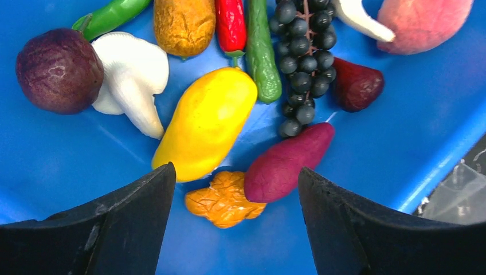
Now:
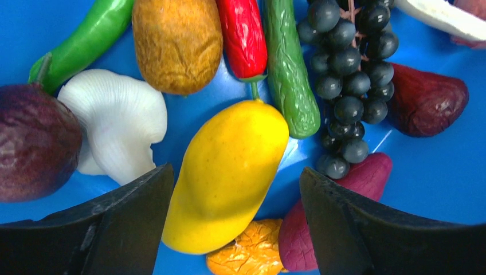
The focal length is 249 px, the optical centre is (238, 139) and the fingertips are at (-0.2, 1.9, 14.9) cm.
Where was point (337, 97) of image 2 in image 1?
[293, 72]
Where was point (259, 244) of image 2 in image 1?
[229, 188]
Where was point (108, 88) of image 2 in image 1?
[128, 45]
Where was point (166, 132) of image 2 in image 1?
[165, 87]
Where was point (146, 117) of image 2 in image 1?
[153, 71]
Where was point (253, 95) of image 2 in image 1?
[234, 65]
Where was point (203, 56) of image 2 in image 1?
[201, 27]
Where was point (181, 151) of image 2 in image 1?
[175, 102]
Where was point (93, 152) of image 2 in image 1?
[110, 90]
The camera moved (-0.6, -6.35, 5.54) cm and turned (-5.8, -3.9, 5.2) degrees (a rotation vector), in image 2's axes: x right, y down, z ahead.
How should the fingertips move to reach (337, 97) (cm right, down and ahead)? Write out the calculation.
Same point in image 1: (293, 72)
Lens distortion: small
Corrected for the turn = (293, 72) rotated by (5.8, 3.9, -5.2) degrees = (305, 37)
Shift in y = 37 - 97 = -60 px
Pixels from centre = 37 - 139 = -102 px
Depth = (focal length · move down - pixels from centre · move ahead) / shift = (249 · (-6.35) - (-102) · 5.54) / (-60) = (-1581.15 - (-565.08)) / (-60) = -1016.07 / (-60) = 16.9 cm
Right of the camera = (x - centre x) · depth / focal length = (337 - 238) · 16.9 / 249 = 6.7 cm
Down from the camera = (y - centre y) · depth / focal length = (97 - 139) · 16.9 / 249 = -2.9 cm
From the fingertips = (right, down, depth) - fingertips = (6.7, -2.9, 16.9) - (-0.2, 1.9, 14.9) = (6.9, -4.8, 2.0) cm
Between the fingers? no
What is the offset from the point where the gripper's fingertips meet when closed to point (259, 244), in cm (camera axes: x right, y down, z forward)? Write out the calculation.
Same point in image 1: (229, 188)
Lens distortion: small
Corrected for the turn = (229, 188) rotated by (5.8, 3.9, -5.2) degrees = (249, 162)
Shift in y = 162 - 244 = -82 px
Pixels from centre = 162 - 139 = 23 px
Depth = (focal length · move down - pixels from centre · move ahead) / shift = (249 · (-6.35) - 23 · 5.54) / (-82) = (-1581.15 - 127.42) / (-82) = -1708.57 / (-82) = 20.8 cm
Right of the camera = (x - centre x) · depth / focal length = (259 - 238) · 20.8 / 249 = 1.8 cm
Down from the camera = (y - centre y) · depth / focal length = (244 - 139) · 20.8 / 249 = 8.8 cm
From the fingertips = (right, down, depth) - fingertips = (1.8, 8.8, 20.8) - (-0.2, 1.9, 14.9) = (2.0, 6.9, 5.9) cm
Between the fingers? no
